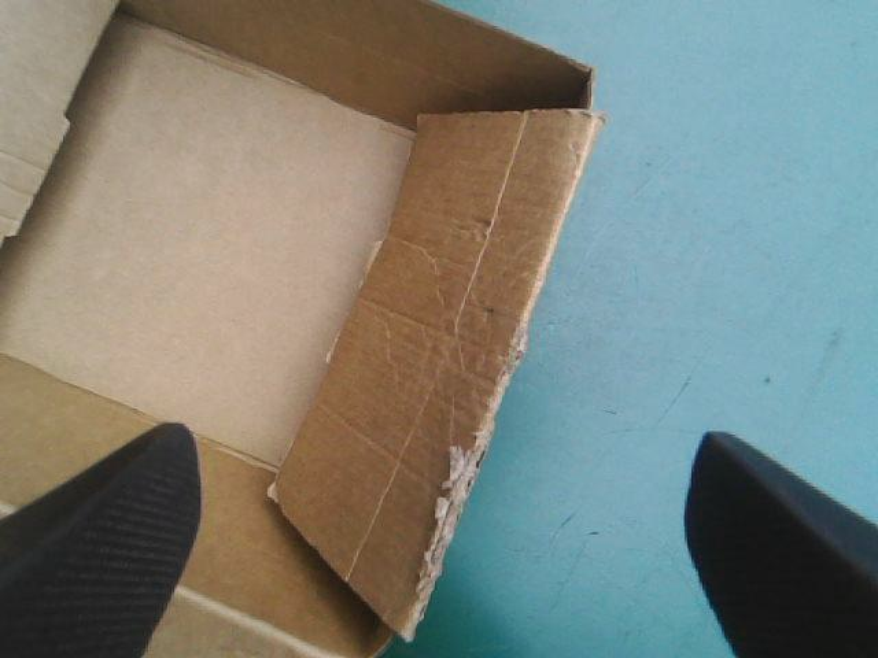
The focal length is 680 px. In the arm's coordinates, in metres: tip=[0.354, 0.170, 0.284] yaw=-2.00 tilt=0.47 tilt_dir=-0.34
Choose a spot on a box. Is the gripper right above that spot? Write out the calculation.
Box: at (281, 247)
Spot straight below the gripper: (457, 407)
Error right in the picture ≈ -0.086 m
Error up in the picture ≈ 0.076 m
Picture right, in the arm's axes = (cos(yaw), sin(yaw)) = (cos(-2.00), sin(-2.00)) = (-0.416, -0.909)
Picture up, in the arm's axes = (-sin(yaw), cos(yaw)) = (0.909, -0.416)
Move = error right × picture right + error up × picture up = -0.086 × (-0.416, -0.909) + 0.076 × (0.909, -0.416) = (0.105, 0.047) m
Target = tip + move = (0.354, 0.170) + (0.105, 0.047) = (0.459, 0.217) m
Distance to move = √(0.105² + 0.047²) = 0.115 m
Lined up (within 0.02 m)? 0.115 ≥ 0.02, so no
